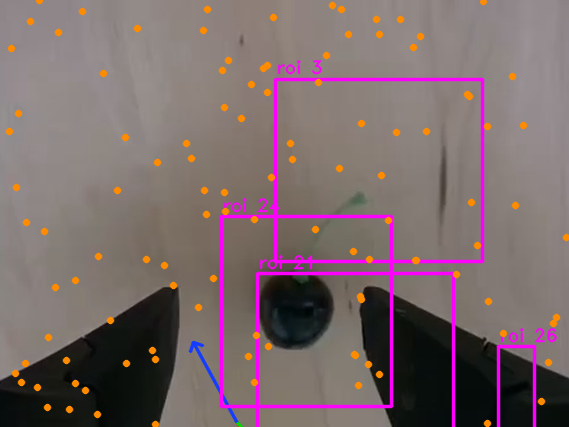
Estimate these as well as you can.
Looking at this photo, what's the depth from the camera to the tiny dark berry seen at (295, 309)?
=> About 12.6 cm
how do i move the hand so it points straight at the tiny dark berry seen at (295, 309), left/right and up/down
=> 0.8 cm right; 0.9 cm down
